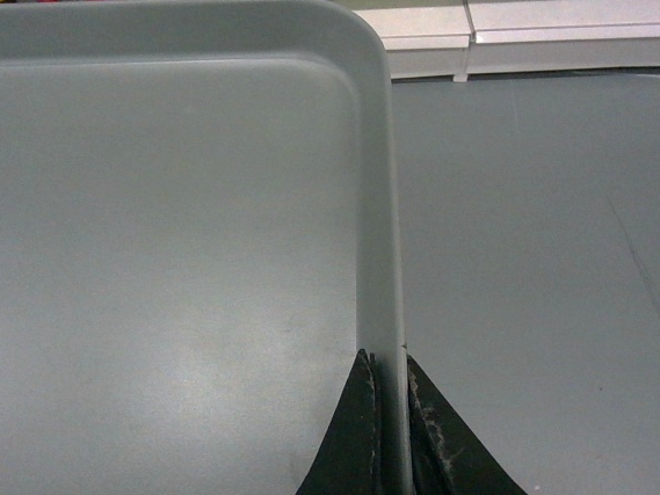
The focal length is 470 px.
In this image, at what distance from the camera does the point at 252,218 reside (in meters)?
0.13

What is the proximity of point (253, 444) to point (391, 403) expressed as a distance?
3.3cm

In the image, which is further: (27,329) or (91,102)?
(91,102)

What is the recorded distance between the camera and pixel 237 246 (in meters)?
0.12

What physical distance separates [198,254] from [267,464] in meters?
0.05

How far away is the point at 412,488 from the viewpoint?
8.3 cm

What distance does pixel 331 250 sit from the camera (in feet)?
0.39

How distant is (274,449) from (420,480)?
0.108ft

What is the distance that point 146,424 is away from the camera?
0.10 m

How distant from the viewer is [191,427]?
100mm

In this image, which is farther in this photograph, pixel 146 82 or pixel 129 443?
pixel 146 82

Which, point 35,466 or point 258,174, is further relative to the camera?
point 258,174

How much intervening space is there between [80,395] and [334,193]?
0.260 feet

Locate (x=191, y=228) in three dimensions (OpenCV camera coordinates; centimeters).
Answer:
(-3.7, -0.5, 12.4)

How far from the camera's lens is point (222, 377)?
0.340 feet

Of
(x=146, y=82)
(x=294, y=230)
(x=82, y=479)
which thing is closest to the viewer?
(x=82, y=479)

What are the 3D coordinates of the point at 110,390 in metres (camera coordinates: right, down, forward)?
(-0.049, 0.032, 0.103)

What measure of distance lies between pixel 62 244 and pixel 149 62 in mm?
70

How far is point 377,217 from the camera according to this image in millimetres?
110

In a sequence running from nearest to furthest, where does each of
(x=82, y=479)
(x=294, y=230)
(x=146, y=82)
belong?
(x=82, y=479)
(x=294, y=230)
(x=146, y=82)

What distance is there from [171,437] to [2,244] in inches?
2.78

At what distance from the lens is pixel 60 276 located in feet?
0.38

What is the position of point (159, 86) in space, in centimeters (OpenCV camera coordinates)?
(-5.5, -5.2, 15.1)
